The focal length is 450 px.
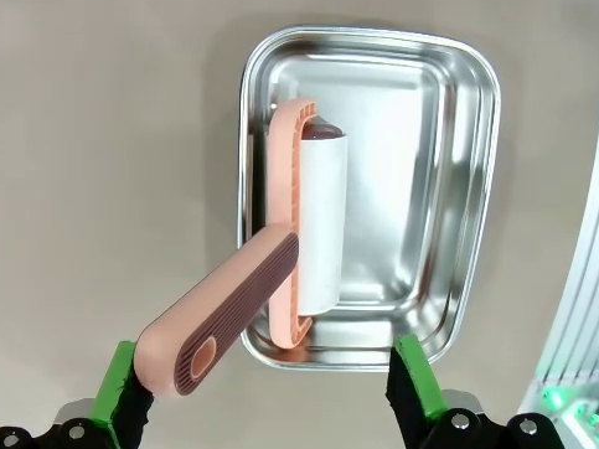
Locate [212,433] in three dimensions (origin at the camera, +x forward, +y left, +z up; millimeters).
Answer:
(341, 69, -173)

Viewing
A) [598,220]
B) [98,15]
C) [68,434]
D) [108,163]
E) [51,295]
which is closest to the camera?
[68,434]

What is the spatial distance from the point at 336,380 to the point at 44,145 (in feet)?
0.868

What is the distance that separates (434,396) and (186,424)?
0.948 ft

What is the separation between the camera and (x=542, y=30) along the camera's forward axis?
24.3 centimetres

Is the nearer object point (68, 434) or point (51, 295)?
point (68, 434)

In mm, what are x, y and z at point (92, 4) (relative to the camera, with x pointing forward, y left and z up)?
(227, 121, 133)

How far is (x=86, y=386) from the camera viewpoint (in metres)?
0.321

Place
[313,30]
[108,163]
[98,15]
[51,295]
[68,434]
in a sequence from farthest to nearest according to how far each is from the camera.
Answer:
[51,295], [108,163], [98,15], [313,30], [68,434]

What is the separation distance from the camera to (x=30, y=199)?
0.266 m

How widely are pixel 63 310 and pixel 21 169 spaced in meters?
0.108

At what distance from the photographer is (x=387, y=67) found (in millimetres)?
247

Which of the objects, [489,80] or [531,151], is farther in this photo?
[531,151]

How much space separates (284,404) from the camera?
33.2 cm

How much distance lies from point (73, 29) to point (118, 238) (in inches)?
5.43

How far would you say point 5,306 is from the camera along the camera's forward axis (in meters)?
0.293

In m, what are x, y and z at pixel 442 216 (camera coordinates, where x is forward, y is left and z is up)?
(0.269, -0.088, 0.005)

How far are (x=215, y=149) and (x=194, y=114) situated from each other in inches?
0.96

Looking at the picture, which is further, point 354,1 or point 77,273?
point 77,273

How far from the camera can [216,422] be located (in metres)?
0.336

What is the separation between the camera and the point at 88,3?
8.91 inches

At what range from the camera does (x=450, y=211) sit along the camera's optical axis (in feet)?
0.853

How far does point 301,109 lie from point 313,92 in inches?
1.98
